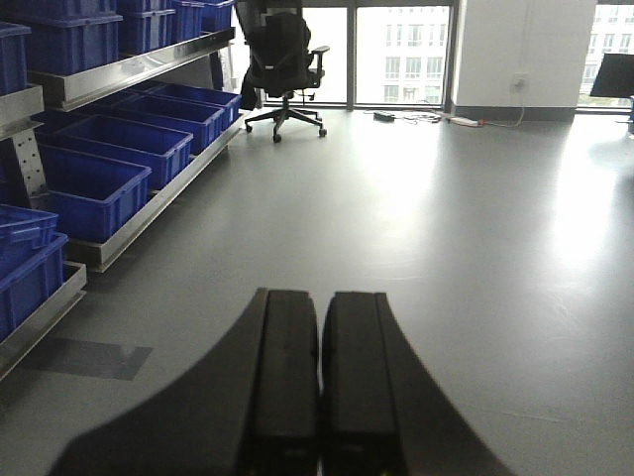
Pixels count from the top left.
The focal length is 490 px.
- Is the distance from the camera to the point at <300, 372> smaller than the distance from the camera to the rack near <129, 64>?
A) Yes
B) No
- A
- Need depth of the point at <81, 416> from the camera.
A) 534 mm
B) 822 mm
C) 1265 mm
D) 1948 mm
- C
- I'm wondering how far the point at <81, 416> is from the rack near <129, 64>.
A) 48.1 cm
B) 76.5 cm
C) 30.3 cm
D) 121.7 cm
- D
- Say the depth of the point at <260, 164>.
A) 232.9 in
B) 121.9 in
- B
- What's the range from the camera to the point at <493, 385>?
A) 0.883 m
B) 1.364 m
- B
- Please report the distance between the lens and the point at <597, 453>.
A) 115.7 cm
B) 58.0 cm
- A
